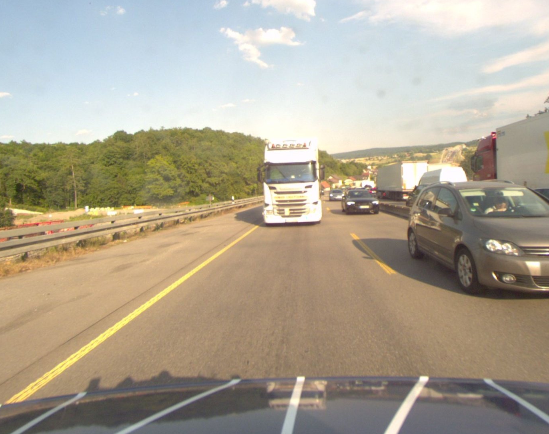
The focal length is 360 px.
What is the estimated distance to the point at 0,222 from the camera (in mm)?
61035

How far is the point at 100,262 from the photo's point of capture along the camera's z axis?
31.5 ft

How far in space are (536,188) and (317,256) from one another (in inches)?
383

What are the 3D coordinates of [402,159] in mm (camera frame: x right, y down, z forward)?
(12543, -5544, 34126)

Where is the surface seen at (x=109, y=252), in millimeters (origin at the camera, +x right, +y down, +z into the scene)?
(-4794, 1029, 11286)

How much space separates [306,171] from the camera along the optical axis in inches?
674

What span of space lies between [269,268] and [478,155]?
14.7 m

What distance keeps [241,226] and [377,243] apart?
28.4 ft

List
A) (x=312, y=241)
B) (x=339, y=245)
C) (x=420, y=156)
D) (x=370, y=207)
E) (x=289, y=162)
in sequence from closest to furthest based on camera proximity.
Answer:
(x=339, y=245) < (x=312, y=241) < (x=289, y=162) < (x=370, y=207) < (x=420, y=156)

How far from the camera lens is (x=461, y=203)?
726cm

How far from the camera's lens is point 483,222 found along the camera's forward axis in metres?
5.81

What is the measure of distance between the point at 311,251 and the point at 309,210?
6259 mm

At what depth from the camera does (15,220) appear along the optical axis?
2524 inches

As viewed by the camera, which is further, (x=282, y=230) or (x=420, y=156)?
(x=420, y=156)

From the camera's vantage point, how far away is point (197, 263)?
8.89m

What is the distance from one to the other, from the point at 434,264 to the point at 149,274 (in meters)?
5.69

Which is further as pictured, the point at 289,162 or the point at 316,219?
the point at 316,219

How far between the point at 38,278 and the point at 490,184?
1745 cm

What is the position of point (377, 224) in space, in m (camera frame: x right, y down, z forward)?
(4.54, 0.32, 15.53)

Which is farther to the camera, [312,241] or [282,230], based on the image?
[282,230]

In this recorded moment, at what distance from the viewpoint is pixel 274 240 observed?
12273 mm

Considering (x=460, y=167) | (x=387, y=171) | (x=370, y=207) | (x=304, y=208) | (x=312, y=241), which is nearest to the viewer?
(x=312, y=241)

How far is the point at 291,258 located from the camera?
8.85m
